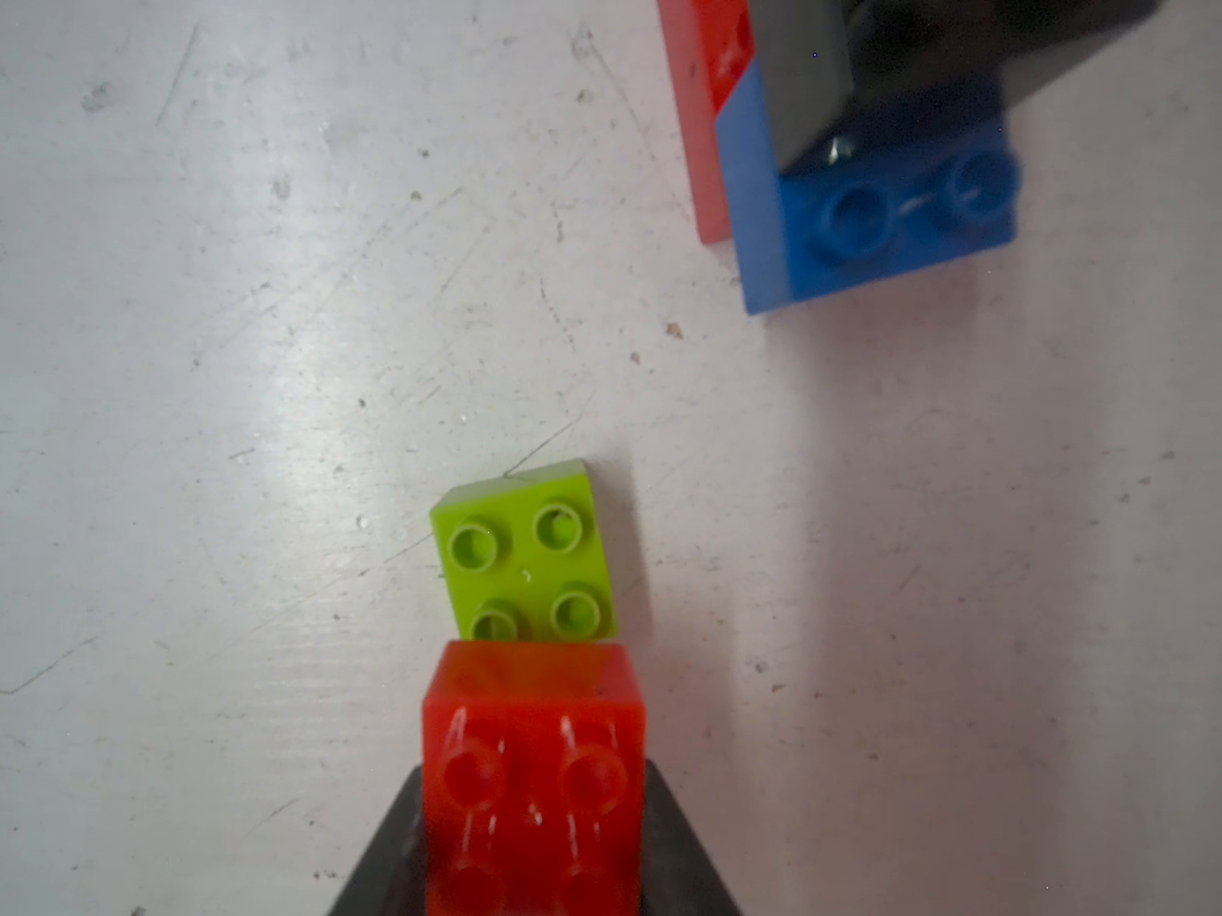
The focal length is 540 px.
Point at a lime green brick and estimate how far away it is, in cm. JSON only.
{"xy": [518, 535], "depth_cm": 11.4}
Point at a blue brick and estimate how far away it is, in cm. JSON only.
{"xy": [911, 206], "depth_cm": 7.7}
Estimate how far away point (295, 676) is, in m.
0.136
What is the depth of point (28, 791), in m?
0.144
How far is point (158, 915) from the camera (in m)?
0.149
